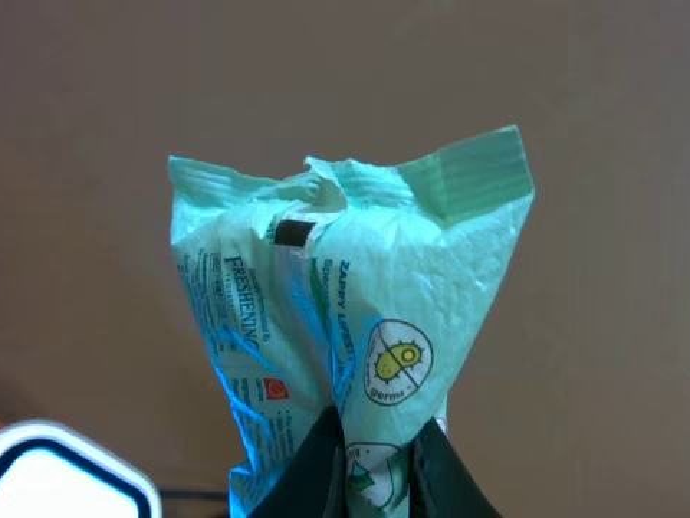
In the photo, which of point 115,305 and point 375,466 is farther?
point 115,305

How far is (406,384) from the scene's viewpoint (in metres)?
0.078

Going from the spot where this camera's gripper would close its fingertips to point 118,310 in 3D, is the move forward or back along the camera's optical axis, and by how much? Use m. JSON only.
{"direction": "forward", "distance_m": 0.187}

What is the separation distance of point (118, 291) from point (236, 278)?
21.5 cm

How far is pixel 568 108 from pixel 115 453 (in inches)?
14.37

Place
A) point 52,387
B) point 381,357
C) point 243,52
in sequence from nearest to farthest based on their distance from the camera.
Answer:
1. point 381,357
2. point 243,52
3. point 52,387

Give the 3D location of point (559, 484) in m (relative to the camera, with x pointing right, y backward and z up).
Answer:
(0.160, -0.334, -0.168)

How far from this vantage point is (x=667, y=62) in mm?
275

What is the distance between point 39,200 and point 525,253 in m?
0.283

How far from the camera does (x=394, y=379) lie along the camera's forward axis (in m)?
0.077

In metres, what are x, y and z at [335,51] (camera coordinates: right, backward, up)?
(-0.005, -0.260, 0.116)

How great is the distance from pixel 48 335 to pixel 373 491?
0.274 meters

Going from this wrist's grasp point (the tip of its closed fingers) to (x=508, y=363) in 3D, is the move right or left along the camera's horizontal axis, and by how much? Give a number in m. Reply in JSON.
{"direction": "right", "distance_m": 0.102}

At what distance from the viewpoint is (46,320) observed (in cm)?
28.2

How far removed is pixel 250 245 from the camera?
0.093 meters

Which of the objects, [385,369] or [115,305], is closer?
[385,369]

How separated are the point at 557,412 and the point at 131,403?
28.2 cm

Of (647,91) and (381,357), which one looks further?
(647,91)

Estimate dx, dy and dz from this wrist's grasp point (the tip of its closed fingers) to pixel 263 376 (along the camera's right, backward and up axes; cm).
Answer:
(-2.3, -0.3, 1.0)

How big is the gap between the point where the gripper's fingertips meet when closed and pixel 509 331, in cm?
22.9

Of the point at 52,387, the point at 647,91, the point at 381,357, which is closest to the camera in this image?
the point at 381,357

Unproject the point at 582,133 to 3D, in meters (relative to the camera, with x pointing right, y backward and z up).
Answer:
(0.148, -0.278, 0.078)

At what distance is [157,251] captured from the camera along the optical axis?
0.275 meters

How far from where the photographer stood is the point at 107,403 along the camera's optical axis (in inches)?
11.95

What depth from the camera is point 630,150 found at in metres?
0.282

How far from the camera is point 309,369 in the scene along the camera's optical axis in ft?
0.306
